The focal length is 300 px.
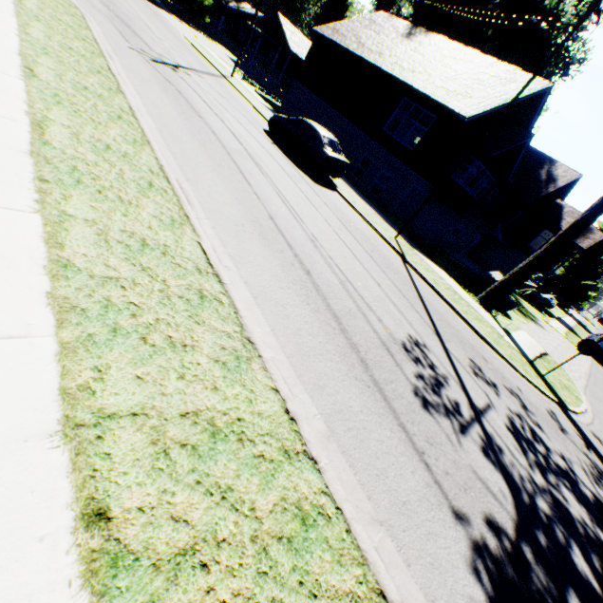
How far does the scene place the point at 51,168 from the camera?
13.5ft

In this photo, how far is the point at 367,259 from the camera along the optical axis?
30.6ft

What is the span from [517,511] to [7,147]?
868 centimetres

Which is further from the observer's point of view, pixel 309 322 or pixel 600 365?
pixel 600 365

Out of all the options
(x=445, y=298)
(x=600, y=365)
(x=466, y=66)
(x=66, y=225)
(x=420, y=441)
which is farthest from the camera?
(x=600, y=365)

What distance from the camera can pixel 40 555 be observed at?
1702 millimetres

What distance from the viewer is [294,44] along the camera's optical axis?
35.0m

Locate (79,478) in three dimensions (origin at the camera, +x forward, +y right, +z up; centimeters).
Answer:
(202, -148, -117)

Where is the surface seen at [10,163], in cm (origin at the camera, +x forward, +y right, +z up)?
(376, -360, 171)

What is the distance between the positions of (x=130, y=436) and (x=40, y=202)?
306cm

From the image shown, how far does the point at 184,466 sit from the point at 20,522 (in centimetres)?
96

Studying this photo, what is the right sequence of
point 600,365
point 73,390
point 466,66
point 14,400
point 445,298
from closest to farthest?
point 14,400 < point 73,390 < point 445,298 < point 466,66 < point 600,365

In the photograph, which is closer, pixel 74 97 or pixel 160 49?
pixel 74 97

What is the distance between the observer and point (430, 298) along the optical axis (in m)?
10.1

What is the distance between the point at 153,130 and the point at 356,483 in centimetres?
845

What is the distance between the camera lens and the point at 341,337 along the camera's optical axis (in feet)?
17.3

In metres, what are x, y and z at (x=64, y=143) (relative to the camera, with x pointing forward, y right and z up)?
(4.68, -3.66, 2.43)

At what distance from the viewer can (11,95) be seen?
4862 millimetres

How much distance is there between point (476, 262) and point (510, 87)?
19460 mm

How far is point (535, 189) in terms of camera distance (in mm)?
27121

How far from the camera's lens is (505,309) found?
15.3 metres

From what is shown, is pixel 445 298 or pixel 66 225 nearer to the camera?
pixel 66 225

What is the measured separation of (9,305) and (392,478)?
4.28 m
